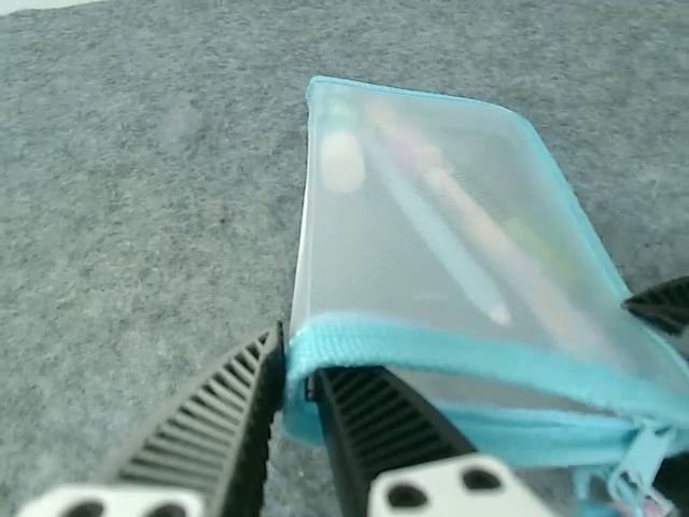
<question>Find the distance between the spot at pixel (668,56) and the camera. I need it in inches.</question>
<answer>10.3 in</answer>
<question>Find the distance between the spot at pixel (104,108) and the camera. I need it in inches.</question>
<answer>11.0 in</answer>
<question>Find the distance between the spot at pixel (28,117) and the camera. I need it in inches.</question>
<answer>10.9 in</answer>
